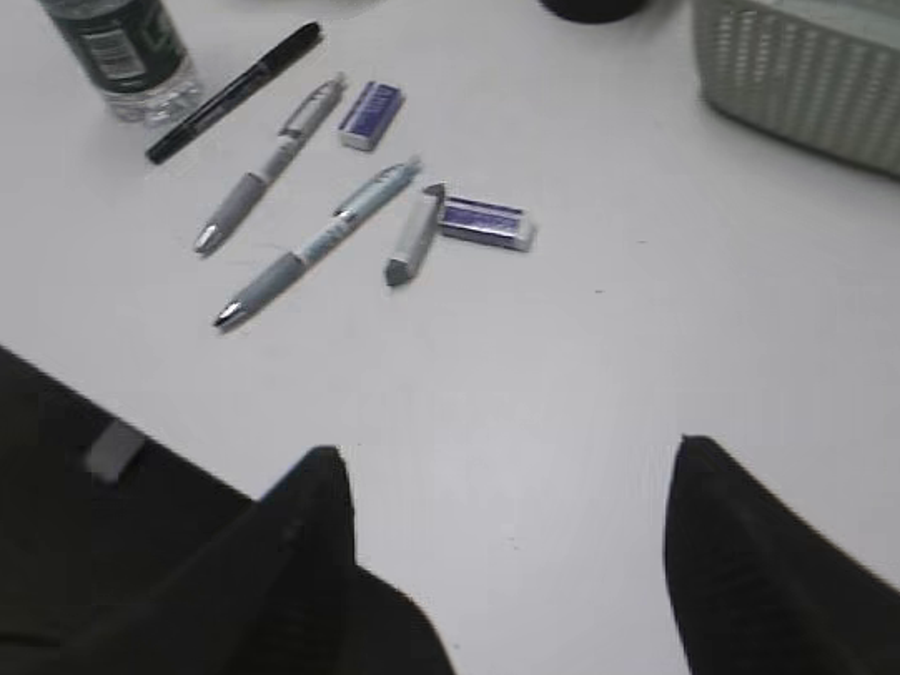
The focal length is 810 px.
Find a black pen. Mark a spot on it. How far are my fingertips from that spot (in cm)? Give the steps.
Where the fingertips would meet: at (513, 505), depth ≈ 12.1 cm
Black pen: at (301, 42), depth ≈ 51.1 cm
Forward = object depth − fingertip depth = 51.1 − 12.1 = 39.0 cm
Right of the fingertips ≈ -13.5 cm
Down from the fingertips ≈ -20.8 cm
Distance = √(forward² + right² + down²) = √(39.0² + (-13.5)² + (-20.8)²) = 46.2 cm
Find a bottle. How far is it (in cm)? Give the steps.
Pixel: (108, 12)
Edge pixels: (79, 55), (160, 3)
Apparent span = √((160 − 79)² + (55 − 3)²) = 96 px
True span ≈ 5.1 cm
Depth = focal length × true span ÷ apparent span = 810 × 5.1 ÷ 96 = 43.0 cm
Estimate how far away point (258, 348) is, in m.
0.410
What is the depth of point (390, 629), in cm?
34.2
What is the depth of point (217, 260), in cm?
43.8
